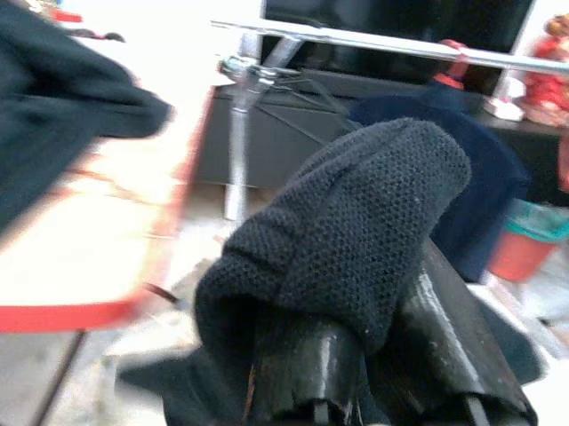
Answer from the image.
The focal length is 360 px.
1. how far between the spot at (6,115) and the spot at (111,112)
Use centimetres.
8.1cm
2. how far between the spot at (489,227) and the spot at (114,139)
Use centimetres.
53.5cm
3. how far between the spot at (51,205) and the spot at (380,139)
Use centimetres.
23.0cm
